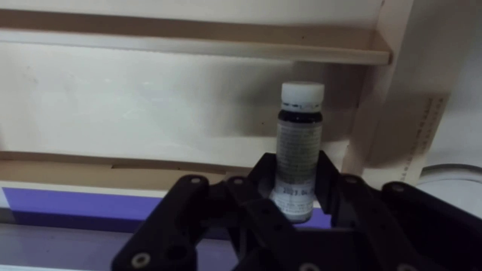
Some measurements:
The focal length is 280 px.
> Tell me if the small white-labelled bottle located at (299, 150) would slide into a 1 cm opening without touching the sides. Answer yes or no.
no
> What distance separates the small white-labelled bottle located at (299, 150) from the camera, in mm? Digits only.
146
